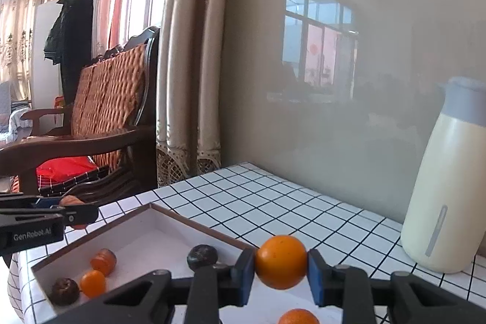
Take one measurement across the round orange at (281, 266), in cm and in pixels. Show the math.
Actual size ≈ 2.8 cm
Opposite edges: (281, 235), (281, 289)
Size in pixels = 289 - 235 = 54 px
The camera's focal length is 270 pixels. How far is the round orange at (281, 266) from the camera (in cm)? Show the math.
Distance from the camera = focal length × actual size / size in pixels = 270 × 2.8 / 54 = 14.0 cm
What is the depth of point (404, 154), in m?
0.455
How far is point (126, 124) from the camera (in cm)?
77.5
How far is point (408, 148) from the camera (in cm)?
44.7
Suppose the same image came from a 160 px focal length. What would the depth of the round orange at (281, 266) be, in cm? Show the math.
Distance from the camera = focal length × actual size / size in pixels = 160 × 2.8 / 54 = 8.3 cm
